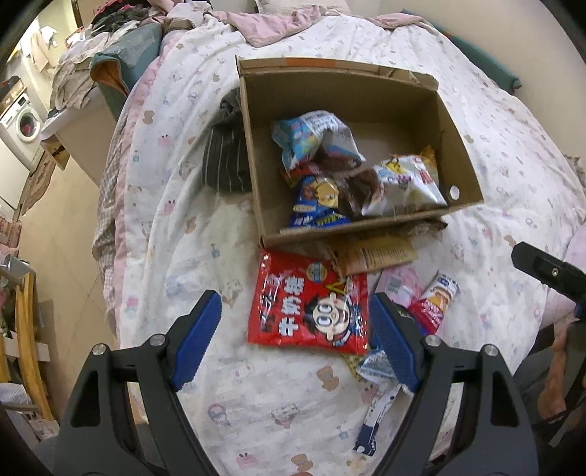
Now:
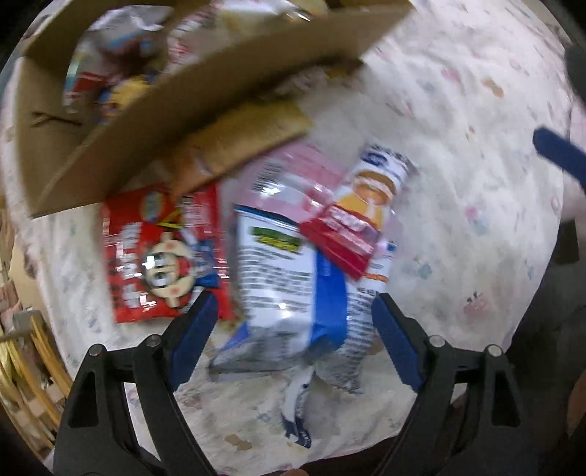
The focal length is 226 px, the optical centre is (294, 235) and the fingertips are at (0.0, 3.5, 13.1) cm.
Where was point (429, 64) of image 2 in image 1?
[476, 225]
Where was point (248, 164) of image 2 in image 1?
[384, 270]
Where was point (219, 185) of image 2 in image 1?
[367, 276]
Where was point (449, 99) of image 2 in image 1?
[483, 250]
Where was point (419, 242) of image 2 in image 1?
[455, 329]
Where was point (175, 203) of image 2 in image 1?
[339, 277]
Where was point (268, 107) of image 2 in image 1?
[398, 238]
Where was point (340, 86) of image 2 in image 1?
[431, 235]
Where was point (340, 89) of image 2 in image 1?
[430, 237]
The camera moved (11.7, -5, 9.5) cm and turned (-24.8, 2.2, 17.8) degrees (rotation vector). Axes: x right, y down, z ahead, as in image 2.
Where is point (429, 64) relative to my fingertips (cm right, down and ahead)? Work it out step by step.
Same point in image 1: (476, 225)
Lens distortion: too large to triangulate
Depth by eye ≈ 14.4 cm
Right of the camera ≈ 13.2 cm
Down from the camera ≈ -16.7 cm
From the fingertips = (right, down, depth) − fingertips = (13.2, -16.7, 14.4) − (0.0, 3.5, 13.1) = (13.2, -20.2, 1.3) cm
Between the fingers? no
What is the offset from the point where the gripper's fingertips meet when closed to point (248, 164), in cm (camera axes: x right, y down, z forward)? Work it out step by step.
Same point in image 1: (384, 270)
Lens distortion: too large to triangulate
Depth by eye ≈ 14.7 cm
Right of the camera ≈ -3.2 cm
Down from the camera ≈ -4.8 cm
From the fingertips = (right, down, depth) − fingertips = (-3.2, -4.8, 14.7) − (0.0, 3.5, 13.1) = (-3.2, -8.3, 1.6) cm
Between the fingers? no
